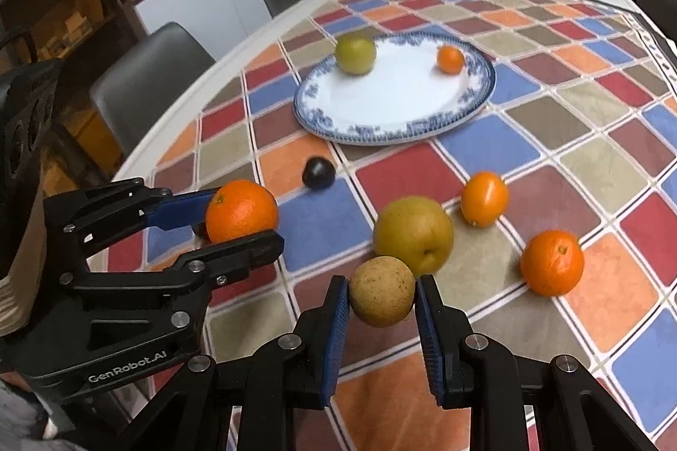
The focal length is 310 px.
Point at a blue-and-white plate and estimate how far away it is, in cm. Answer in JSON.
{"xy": [406, 101], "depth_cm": 29.3}
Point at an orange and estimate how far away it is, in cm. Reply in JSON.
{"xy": [243, 208], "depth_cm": 13.1}
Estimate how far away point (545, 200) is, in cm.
20.4
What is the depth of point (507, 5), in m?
0.44
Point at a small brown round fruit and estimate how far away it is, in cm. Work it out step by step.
Location: (381, 284)
Edges: (381, 256), (381, 327)
Span in the image = 327 - 256 = 71 px
True span ≈ 2.7 cm
Distance from the camera = focal length × true span / span in the image = 310 × 2.7 / 71 = 11.8 cm
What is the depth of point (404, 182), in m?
0.24
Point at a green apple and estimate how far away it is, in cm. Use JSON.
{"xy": [414, 231], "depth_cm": 16.0}
